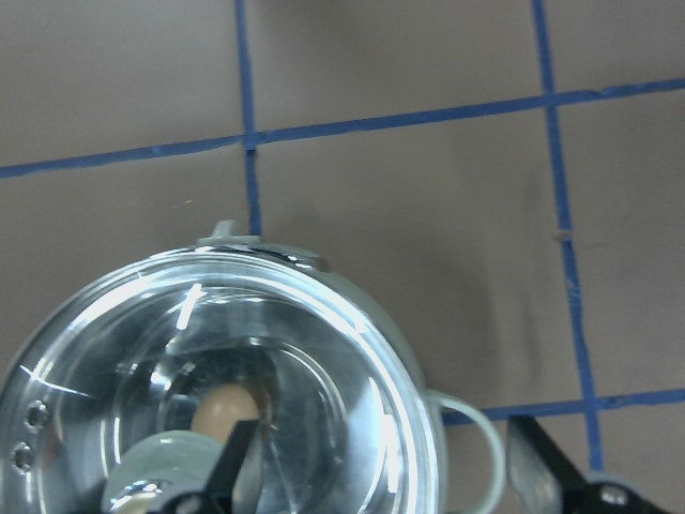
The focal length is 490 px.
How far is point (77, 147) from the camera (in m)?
0.416
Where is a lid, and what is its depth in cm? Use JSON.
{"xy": [120, 369], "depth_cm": 32.8}
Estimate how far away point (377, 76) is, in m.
0.402
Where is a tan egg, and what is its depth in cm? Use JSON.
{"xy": [229, 404], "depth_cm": 31.4}
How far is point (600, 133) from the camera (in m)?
0.386
